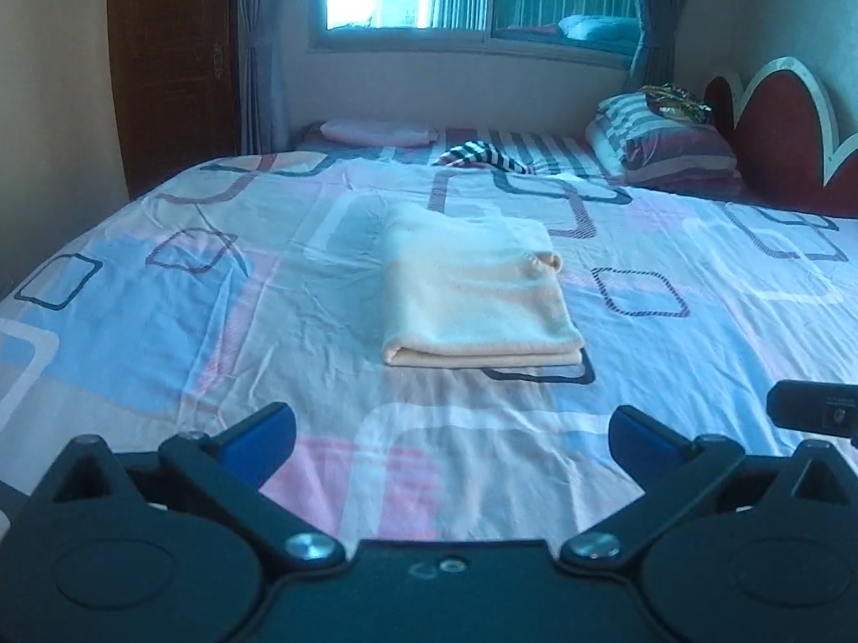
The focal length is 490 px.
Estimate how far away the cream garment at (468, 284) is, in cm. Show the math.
True size ≈ 17.7 cm
Edge pixels: (382, 285), (559, 283)
Size in the image = √((559 - 382)² + (285 - 283)²) = 177 px
Depth = focal length · true size / size in the image = 490 · 17.7 / 177 = 49.0 cm
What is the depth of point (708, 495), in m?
0.072
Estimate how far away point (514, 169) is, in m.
1.297
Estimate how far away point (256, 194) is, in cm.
70.9
